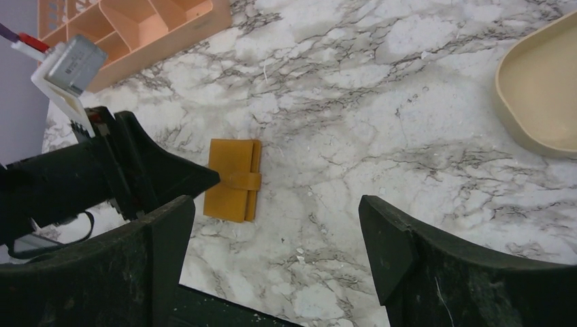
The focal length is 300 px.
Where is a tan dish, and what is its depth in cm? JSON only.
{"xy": [537, 88], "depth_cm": 26.1}
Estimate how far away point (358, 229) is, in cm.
31.9
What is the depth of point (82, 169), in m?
0.237
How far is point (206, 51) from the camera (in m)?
0.440
